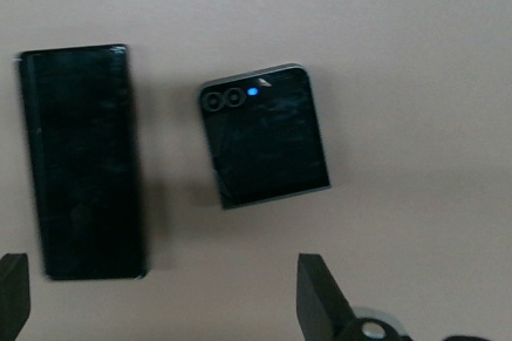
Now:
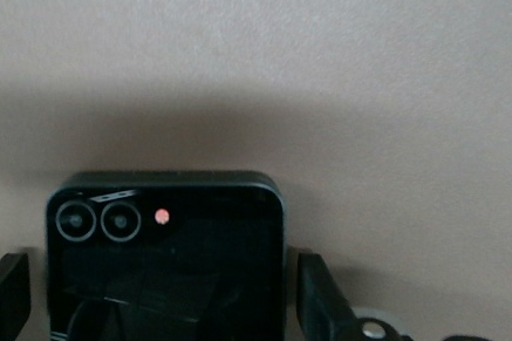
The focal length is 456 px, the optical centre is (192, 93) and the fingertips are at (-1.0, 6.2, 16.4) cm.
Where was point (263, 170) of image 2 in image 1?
[295, 61]
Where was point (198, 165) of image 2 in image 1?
[264, 66]
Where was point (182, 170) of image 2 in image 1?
[257, 70]
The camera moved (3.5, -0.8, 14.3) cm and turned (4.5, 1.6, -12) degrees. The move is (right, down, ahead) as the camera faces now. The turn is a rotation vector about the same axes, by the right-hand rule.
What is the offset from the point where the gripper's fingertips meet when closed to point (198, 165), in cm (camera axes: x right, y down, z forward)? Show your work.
Same point in image 1: (264, 66)
Lens distortion: small
Corrected for the turn = (264, 66) rotated by (-4.5, -1.6, 12) degrees = (251, 116)
Shift in x = 251 - 198 = 53 px
Pixels from centre = 251 - 192 = 59 px
Depth = (focal length * move right - pixels from centre * move ahead) / shift = (456 * 3.5 - 59 * 14.3) / 53 = (1596 - 843.7) / 53 = 752.3 / 53 = 14.2 cm
Right of the camera = (x - centre x) * depth / focal length = (198 - 192) * 14.2 / 456 = 0.2 cm
Down from the camera = (y - centre y) * depth / focal length = (165 - 93) * 14.2 / 456 = 2.2 cm
Offset = (right, down, depth) - fingertips = (0.2, 2.2, 14.2) - (-1.0, 6.2, 16.4) = (1.2, -4.0, -2.2) cm
If I closed now, would that point be between the fingertips? no
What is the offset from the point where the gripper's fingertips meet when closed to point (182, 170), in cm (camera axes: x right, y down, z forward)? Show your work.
Same point in image 1: (257, 70)
Lens distortion: small
Corrected for the turn = (257, 70) rotated by (-4.5, -1.6, 12) degrees = (244, 118)
Shift in x = 244 - 182 = 62 px
Pixels from centre = 244 - 192 = 52 px
Depth = (focal length * move right - pixels from centre * move ahead) / shift = (456 * 3.5 - 52 * 14.3) / 62 = (1596 - 743.6) / 62 = 852.4 / 62 = 13.7 cm
Right of the camera = (x - centre x) * depth / focal length = (182 - 192) * 13.7 / 456 = -0.3 cm
Down from the camera = (y - centre y) * depth / focal length = (170 - 93) * 13.7 / 456 = 2.3 cm
Offset = (right, down, depth) - fingertips = (-0.3, 2.3, 13.7) - (-1.0, 6.2, 16.4) = (0.7, -3.9, -2.7) cm
If I closed now, would that point be between the fingertips? no
